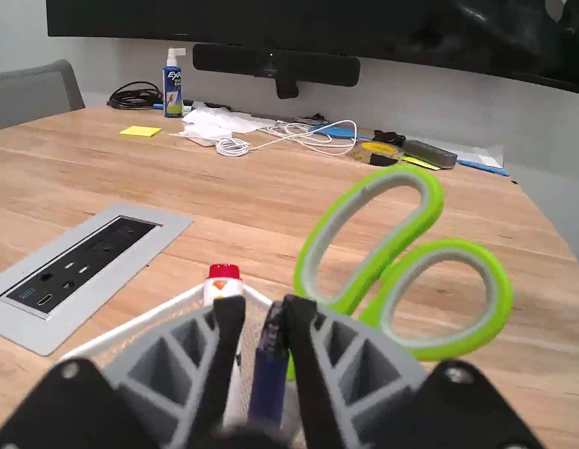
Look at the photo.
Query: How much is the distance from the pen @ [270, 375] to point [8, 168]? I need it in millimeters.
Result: ~654 mm
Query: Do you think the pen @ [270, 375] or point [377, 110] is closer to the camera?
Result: the pen @ [270, 375]
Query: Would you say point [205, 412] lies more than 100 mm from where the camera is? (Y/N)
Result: N
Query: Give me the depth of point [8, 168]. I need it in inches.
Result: ~21.5 in
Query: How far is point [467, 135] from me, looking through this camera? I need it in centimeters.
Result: ~103.4 cm
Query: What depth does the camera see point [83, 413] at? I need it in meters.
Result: ~0.062 m
